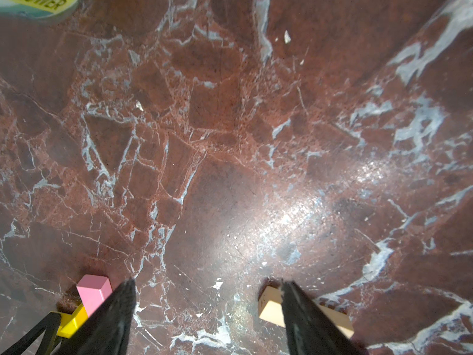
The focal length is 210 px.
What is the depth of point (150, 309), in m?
0.238
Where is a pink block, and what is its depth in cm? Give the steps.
Location: (93, 286)
Endpoints: (82, 301), (104, 276)
Size in pixels = sqrt((104 - 82)**2 + (301 - 276)**2) = 33 px
Real size ~ 3.6 cm
Depth = focal length * real size / size in pixels = 210 * 3.6 / 33 = 22.9 cm
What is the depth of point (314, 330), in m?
0.066
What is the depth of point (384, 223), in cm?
15.3
